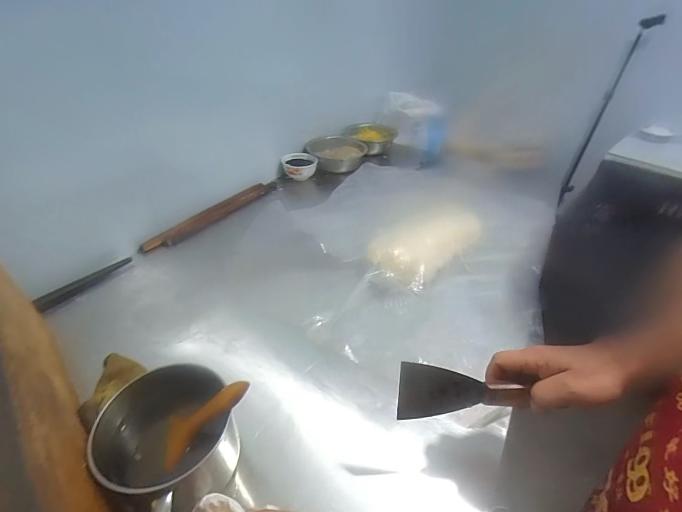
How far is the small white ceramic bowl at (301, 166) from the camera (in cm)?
114.9
